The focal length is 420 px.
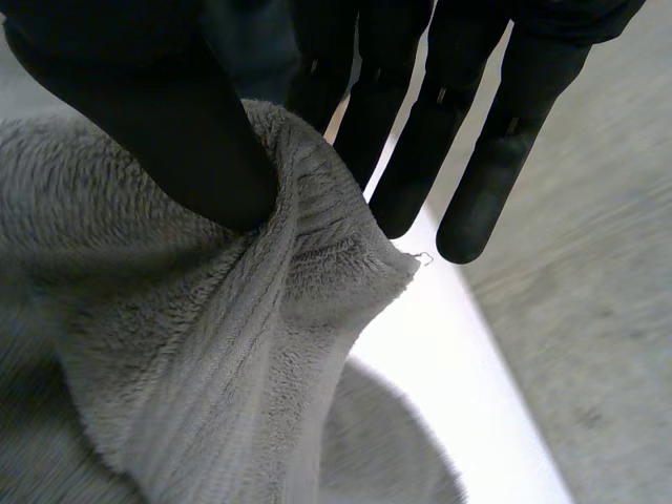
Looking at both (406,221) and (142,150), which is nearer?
(142,150)

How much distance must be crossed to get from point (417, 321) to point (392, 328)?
0.062 metres

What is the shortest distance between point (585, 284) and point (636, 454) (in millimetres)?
214

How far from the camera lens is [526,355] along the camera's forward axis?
1.947 feet

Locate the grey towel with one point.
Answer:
(209, 347)

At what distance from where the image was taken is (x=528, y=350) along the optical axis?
0.592 metres

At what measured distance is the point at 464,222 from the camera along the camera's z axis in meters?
0.133

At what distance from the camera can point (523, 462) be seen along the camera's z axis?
48.3 cm

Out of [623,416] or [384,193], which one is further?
[623,416]

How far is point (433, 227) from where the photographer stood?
2.233 ft

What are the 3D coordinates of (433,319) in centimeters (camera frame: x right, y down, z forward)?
(11.9, 8.4, 49.0)

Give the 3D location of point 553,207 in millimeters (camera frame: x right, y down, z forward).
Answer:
(318, -59, 591)

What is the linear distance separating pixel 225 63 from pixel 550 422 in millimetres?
597

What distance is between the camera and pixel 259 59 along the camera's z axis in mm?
361

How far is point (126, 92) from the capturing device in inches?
2.41

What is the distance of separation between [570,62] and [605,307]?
53.5cm

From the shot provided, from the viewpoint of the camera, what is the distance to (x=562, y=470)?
1.804 ft

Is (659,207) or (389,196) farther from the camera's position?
(659,207)
